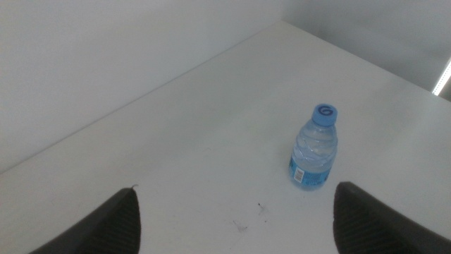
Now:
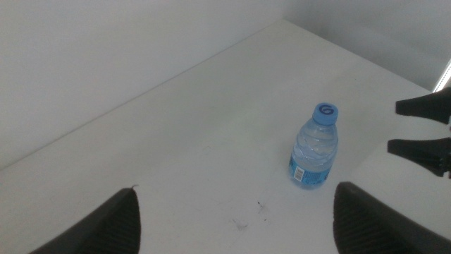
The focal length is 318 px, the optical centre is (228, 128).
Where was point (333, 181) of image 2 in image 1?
[333, 182]
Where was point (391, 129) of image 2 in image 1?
[391, 130]
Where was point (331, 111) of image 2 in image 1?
[330, 111]
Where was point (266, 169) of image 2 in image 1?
[266, 170]
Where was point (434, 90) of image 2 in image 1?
[433, 90]
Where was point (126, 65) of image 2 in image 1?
[126, 68]
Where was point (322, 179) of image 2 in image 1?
[322, 180]
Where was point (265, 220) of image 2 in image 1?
[265, 221]
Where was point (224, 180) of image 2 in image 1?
[224, 182]
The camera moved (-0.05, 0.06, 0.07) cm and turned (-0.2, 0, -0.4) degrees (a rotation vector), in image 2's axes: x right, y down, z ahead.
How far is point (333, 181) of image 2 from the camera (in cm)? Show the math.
Same point in image 1: (333, 182)
Lens distortion: small
Without the rotation = (333, 182) rotated by (0.2, 0, 0.4) degrees = (333, 182)
Disparity in y = 182 - 181 = 1 px, too small to triangulate
Depth by eye ≈ 54.8 cm
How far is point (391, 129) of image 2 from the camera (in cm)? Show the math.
Same point in image 1: (391, 130)
Lens distortion: small
Without the rotation = (391, 130) rotated by (0.2, 0, 0.4) degrees = (391, 130)
Disparity in y = 130 - 129 = 1 px, too small to triangulate
Depth by eye ≈ 62.2 cm
